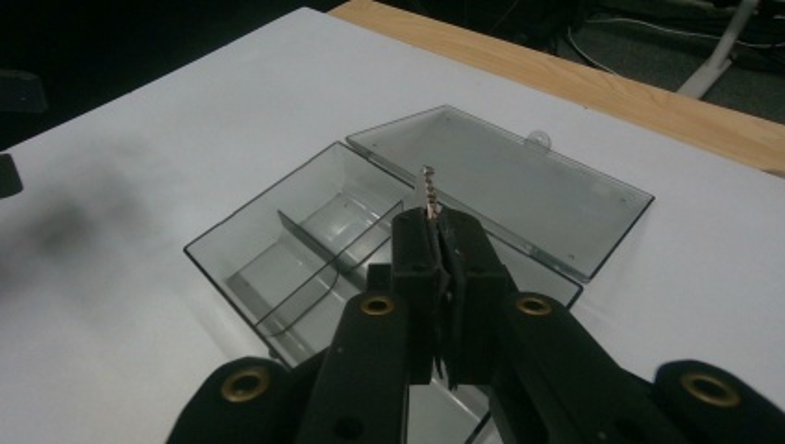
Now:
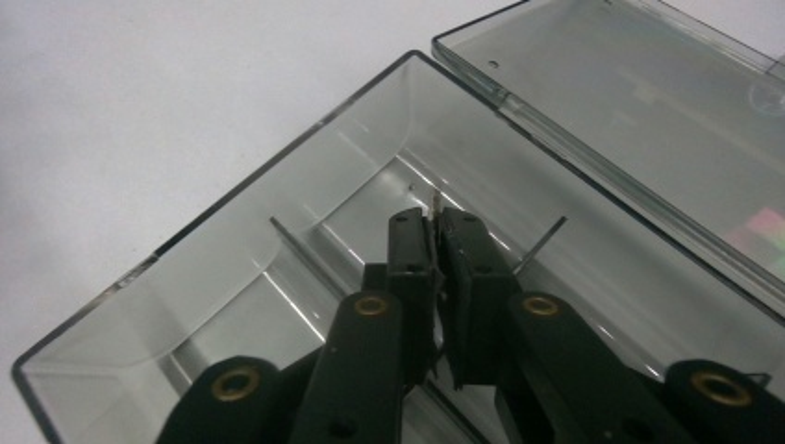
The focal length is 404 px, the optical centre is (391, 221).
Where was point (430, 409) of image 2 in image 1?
[347, 289]
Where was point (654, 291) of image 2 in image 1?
hidden
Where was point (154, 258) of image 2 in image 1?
[233, 215]
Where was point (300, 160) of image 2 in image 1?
[290, 184]
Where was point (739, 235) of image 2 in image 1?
[500, 213]
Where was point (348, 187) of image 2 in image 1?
[316, 207]
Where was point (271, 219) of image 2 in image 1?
[278, 211]
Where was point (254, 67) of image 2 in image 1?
[273, 161]
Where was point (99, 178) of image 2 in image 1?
[196, 213]
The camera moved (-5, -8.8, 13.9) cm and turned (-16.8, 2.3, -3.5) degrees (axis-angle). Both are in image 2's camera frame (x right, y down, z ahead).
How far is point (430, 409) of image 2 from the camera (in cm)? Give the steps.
Same point in image 1: (347, 289)
Lens distortion: small
Corrected for the turn = (347, 289) rotated by (16.8, -2.3, 3.5) degrees = (330, 166)
Disparity in y = 166 - 409 = -243 px
Pixels from centre = 166 - 221 = -55 px
Depth = (focal length * move down - pixels from centre * move ahead) / disparity = (404 * (-8.8) - (-55) * 13.9) / (-243) = (-3555.2 - (-764.5)) / (-243) = -2790.7 / (-243) = 11.5 cm
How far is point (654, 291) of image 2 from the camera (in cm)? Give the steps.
Same point in image 1: hidden, so can't triangulate
Estimated depth ≈ 12.9 cm
